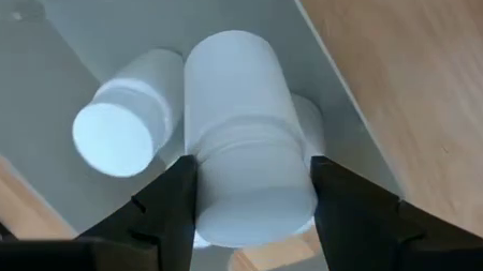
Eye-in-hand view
> For a two-finger grasp, how wide is the white pill bottle? Answer in a sentence.
The breadth of the white pill bottle is about 36 millimeters.
> Let me know the depth of the white pill bottle. Answer in a sentence.
The white pill bottle sits 104 millimeters from the camera.
> How far into the scene is the light grey-blue basket, counting from the camera? Answer in a sentence.
The photo places the light grey-blue basket at a depth of 189 millimeters.
